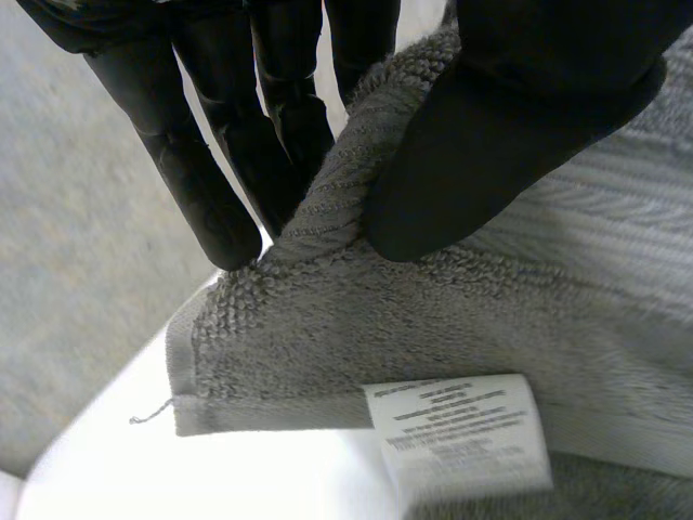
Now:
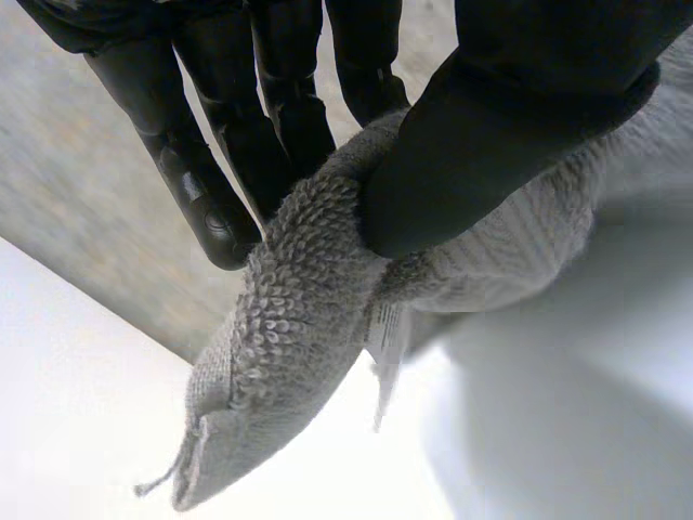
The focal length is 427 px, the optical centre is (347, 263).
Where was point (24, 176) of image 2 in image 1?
out of view
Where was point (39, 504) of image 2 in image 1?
out of view
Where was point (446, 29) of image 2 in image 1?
hidden
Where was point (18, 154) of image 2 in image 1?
out of view
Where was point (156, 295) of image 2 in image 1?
out of view
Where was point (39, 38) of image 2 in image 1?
out of view
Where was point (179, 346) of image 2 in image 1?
out of view
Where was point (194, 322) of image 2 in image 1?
out of view
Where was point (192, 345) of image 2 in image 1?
out of view
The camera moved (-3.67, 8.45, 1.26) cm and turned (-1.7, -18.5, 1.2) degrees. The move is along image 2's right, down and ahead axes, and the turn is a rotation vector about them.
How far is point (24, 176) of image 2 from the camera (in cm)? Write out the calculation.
In image 1: out of view, so can't triangulate
Depth: about 58.7 cm
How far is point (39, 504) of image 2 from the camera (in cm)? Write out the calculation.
In image 1: out of view, so can't triangulate
Depth: about 34.9 cm
